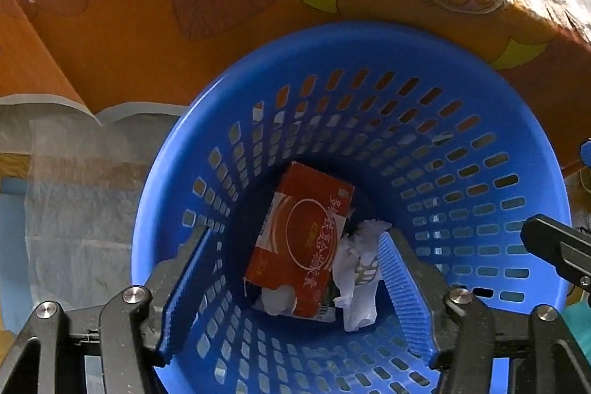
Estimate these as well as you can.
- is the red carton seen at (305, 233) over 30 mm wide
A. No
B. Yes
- B
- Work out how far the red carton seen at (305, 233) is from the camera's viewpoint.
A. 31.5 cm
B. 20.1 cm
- A
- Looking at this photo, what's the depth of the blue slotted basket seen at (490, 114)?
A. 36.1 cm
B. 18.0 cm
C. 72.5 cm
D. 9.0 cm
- B
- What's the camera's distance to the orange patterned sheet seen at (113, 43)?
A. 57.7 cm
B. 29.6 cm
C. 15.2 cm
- C
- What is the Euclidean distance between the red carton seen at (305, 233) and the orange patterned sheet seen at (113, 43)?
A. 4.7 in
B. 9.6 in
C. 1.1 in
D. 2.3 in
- B
